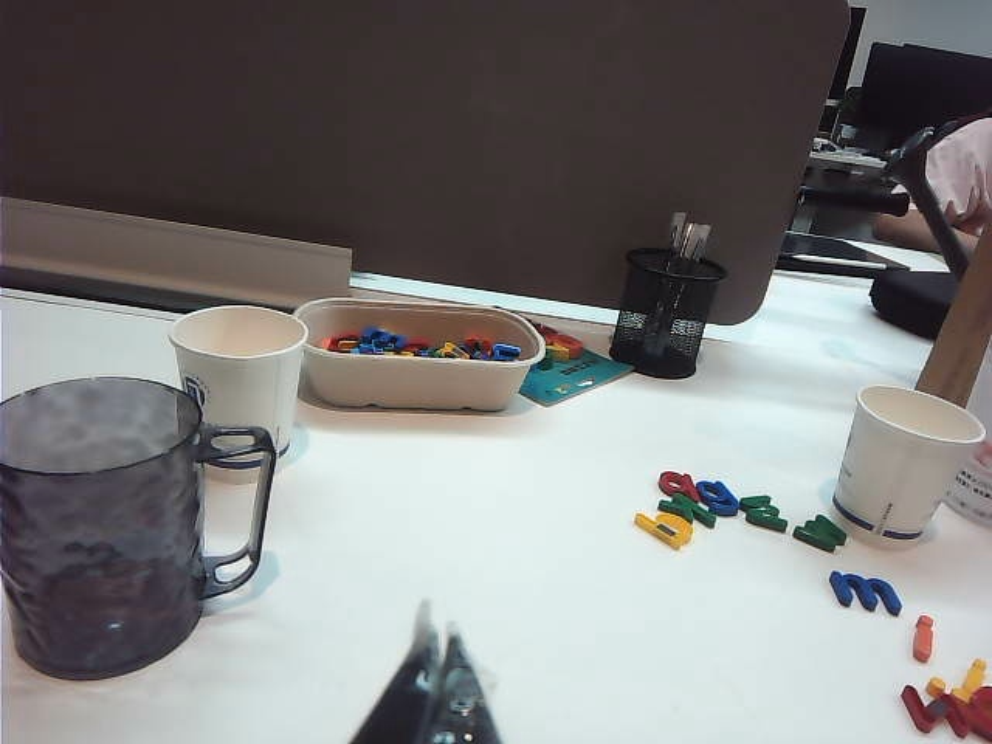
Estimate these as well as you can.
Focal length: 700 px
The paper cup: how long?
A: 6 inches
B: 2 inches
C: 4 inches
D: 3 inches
C
